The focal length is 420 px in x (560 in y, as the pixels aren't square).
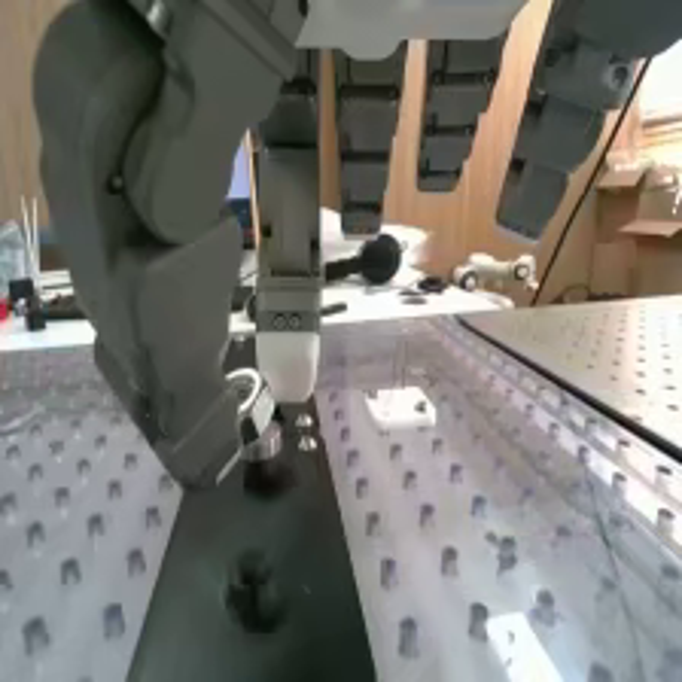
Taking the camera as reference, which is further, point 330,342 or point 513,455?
point 330,342

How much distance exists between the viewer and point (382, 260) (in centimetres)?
106.9

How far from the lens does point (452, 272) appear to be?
107.27 inches

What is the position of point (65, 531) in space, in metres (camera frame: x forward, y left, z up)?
(0.184, 0.124, -0.064)

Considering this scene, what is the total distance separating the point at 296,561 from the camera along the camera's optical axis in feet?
0.50

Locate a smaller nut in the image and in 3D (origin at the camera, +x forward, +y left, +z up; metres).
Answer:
(309,439), at (0.229, 0.020, -0.042)

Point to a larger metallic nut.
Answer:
[263,439]

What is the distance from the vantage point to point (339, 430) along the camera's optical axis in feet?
0.84

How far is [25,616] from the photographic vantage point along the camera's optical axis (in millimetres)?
145

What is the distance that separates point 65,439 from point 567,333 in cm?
43.8

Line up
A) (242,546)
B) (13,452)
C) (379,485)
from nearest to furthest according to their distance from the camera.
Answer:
1. (242,546)
2. (379,485)
3. (13,452)

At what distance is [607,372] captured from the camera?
1.072 ft

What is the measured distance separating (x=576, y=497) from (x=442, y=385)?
0.13 metres

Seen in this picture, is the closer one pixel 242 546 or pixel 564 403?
pixel 242 546

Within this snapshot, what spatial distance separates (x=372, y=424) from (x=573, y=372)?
0.585ft

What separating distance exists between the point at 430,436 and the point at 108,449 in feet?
0.62

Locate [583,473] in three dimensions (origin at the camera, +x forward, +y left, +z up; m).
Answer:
(0.207, -0.119, -0.051)

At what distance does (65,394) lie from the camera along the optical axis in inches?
12.72

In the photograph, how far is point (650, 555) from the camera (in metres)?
0.16

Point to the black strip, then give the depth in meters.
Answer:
(290, 610), 0.133 meters
